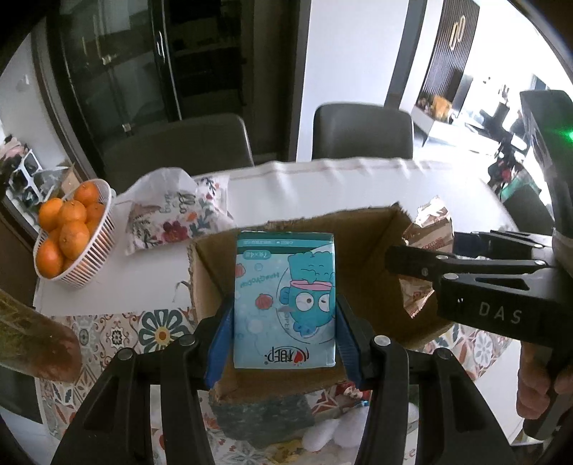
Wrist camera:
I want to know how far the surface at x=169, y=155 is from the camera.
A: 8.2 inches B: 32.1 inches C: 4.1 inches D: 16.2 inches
D: 16.2 inches
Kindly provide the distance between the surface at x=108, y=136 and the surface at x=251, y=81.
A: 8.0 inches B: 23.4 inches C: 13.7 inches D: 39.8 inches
D: 39.8 inches
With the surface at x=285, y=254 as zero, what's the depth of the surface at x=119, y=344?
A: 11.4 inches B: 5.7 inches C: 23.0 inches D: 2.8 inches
B: 5.7 inches
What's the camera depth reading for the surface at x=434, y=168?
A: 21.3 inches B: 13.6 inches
A: 21.3 inches
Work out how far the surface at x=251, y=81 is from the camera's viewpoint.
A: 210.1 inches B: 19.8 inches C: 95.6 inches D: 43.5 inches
D: 43.5 inches
